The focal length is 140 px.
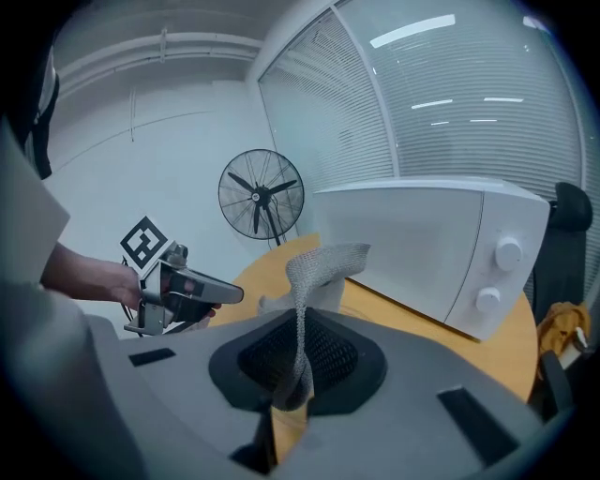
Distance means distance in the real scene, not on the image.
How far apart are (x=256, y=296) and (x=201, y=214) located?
3.873 ft

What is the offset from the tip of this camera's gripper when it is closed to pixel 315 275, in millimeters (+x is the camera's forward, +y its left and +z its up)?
(5, -18, 24)

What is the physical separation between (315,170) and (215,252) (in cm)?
123.7

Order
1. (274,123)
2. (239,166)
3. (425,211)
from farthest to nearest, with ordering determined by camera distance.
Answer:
(274,123) → (239,166) → (425,211)

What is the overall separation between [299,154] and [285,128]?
0.317m

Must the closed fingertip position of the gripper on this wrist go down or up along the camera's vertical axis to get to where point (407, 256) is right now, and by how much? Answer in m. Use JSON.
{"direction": "up", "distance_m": 0.023}

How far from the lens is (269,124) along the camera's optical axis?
4.212ft

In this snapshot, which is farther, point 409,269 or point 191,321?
point 409,269

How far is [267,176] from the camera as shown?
3.604ft

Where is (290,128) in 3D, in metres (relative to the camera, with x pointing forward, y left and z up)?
(1.110, 0.104, 1.020)

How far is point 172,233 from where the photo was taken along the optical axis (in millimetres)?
1033

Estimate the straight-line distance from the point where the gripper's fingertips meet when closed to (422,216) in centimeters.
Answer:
21.9

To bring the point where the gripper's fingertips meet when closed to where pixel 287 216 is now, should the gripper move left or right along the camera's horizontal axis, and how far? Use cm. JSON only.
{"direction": "left", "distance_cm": 11.8}

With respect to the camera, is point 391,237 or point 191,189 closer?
point 391,237

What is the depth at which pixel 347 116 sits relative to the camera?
0.719 metres

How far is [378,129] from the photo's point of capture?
63.2 cm

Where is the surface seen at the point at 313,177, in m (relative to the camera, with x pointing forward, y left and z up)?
(1.168, -0.105, 0.536)

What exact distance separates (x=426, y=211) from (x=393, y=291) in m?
0.186

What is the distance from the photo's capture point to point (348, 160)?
2.850ft

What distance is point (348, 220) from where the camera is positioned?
310 mm

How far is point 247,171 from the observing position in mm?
1076

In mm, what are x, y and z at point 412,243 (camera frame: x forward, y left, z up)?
(201, -186, -6)

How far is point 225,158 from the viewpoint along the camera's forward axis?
1221 millimetres

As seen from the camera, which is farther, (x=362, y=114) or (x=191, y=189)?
(x=191, y=189)

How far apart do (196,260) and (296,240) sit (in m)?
1.077

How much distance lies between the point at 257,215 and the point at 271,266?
739 mm

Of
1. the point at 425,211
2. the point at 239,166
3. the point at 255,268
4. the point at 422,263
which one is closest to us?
the point at 425,211
